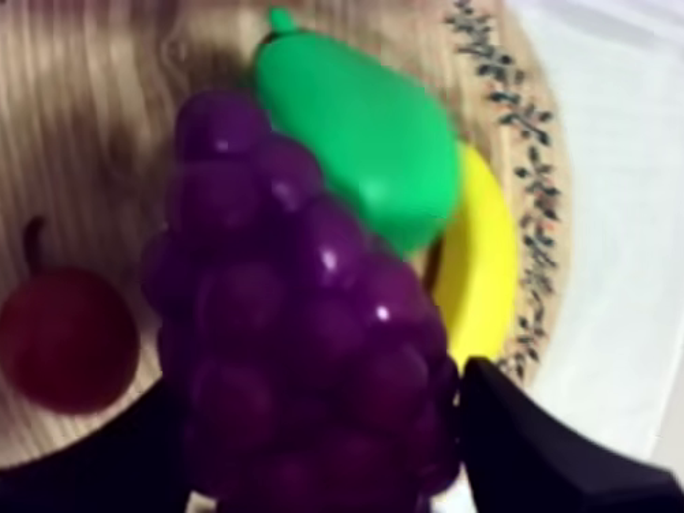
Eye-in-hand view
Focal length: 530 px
Question: Is the small red fruit seen at (63, 341) less than 3.3in out from the lens? (yes/no)
Answer: no

Question: Is the banana seen at (481, 259) less than 2.9in out from the lens? (yes/no)
Answer: no

Question: Is the pear seen at (357, 135) less than 6in out from the lens? (yes/no)
Answer: yes

Question: Is the wooden board seen at (56, 122) less than 2in out from the lens? (yes/no)
Answer: no

Question: Is the point at (255, 306) less than 8in out from the lens? (yes/no)
Answer: yes

Question: Is the point at (501, 160) less than 10in out from the lens? (yes/no)
Answer: yes

